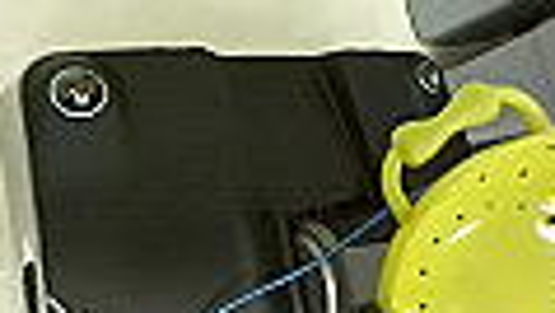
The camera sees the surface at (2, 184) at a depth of 66.2 cm.
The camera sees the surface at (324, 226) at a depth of 43.0 cm.
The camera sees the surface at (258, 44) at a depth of 91.4 cm.
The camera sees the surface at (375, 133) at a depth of 61.6 cm.
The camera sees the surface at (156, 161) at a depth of 46.2 cm.
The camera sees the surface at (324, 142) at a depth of 60.7 cm.
